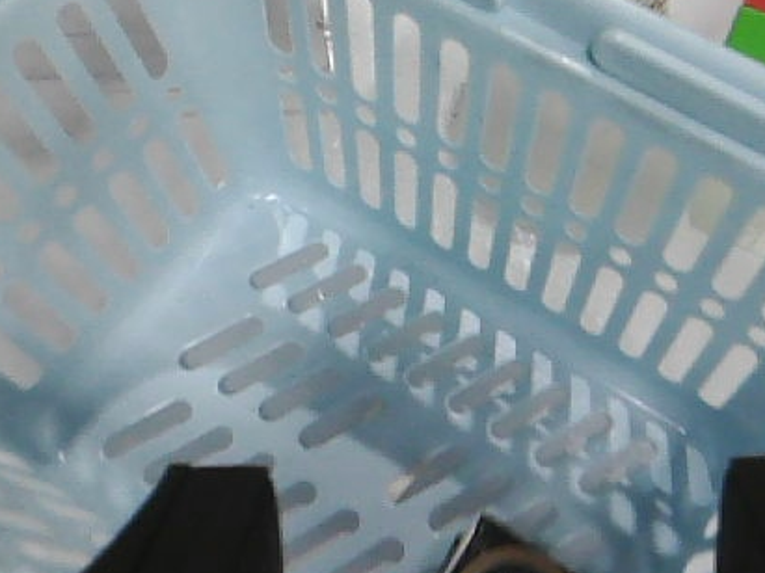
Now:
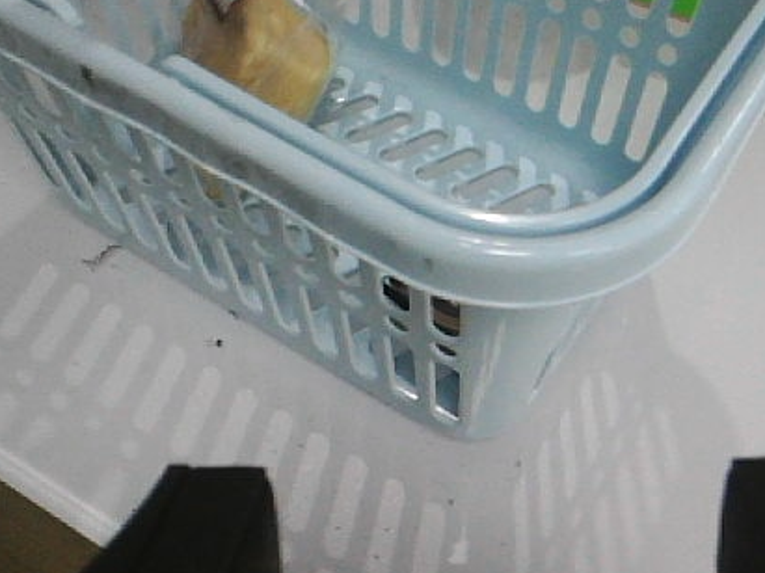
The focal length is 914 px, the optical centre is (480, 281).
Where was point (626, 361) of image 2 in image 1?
out of view
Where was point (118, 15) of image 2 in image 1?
[91, 253]
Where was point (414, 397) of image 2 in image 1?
out of view
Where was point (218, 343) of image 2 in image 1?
out of view
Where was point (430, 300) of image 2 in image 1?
out of view
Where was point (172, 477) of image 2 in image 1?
on the gripper
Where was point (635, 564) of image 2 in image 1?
out of view
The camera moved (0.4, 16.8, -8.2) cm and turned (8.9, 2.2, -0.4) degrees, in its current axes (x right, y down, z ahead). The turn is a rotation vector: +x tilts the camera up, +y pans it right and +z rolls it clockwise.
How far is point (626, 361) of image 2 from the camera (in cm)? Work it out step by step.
Same point in image 1: out of view, so can't triangulate
Depth by eye ≈ 42.0 cm
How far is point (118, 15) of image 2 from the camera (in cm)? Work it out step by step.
Same point in image 1: (91, 253)
Lens distortion: small
Corrected for the turn = (91, 253) rotated by (-8.9, -2.2, 0.4) degrees = (46, 393)
Shift in y = 393 - 15 = 378 px
Pixels from centre = 393 - 281 = 112 px
Depth = (focal length * move down - pixels from centre * move ahead) / shift = (914 * 16.8 - 112 * (-8.2)) / 378 = (15355.2 - (-918.4)) / 378 = 16273.6 / 378 = 43.1 cm
